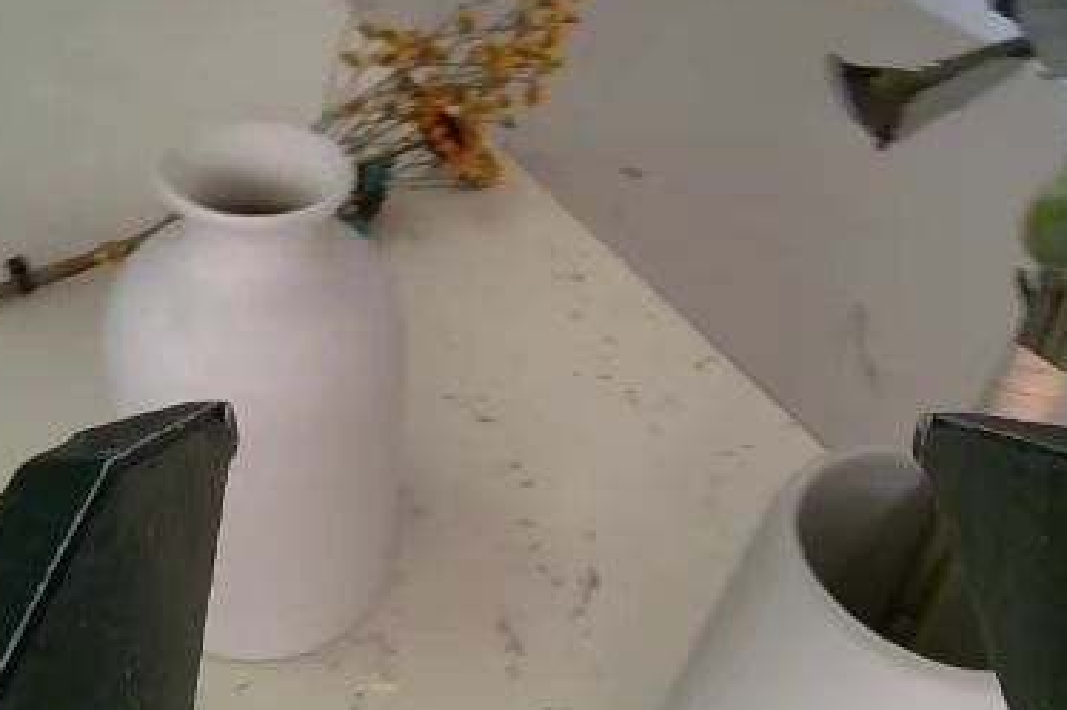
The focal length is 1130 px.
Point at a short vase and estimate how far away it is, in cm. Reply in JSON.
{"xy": [255, 374], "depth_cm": 26.2}
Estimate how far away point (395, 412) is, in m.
0.299
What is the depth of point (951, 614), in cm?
20.8
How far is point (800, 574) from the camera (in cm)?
19.1
